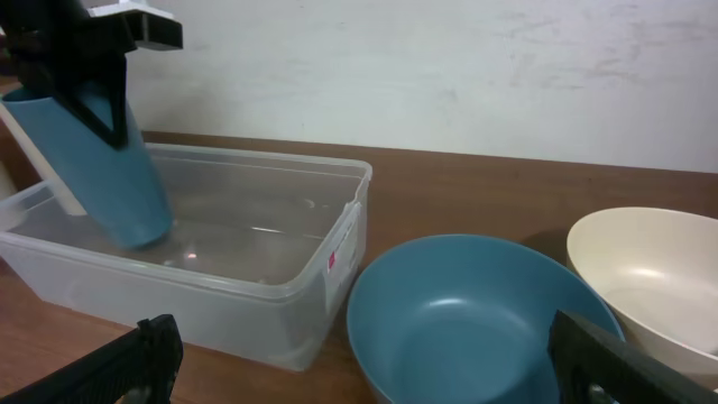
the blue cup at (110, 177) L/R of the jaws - left
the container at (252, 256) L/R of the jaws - left
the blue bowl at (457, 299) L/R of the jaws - right
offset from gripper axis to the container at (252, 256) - 11.5 cm left, 15.1 cm down
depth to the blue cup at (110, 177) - 33.9 cm
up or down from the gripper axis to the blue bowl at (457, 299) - down
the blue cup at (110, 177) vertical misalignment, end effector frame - 5.0 cm down
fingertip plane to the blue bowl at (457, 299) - 17.8 cm
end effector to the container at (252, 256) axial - 26.6 cm
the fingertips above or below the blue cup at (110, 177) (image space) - below
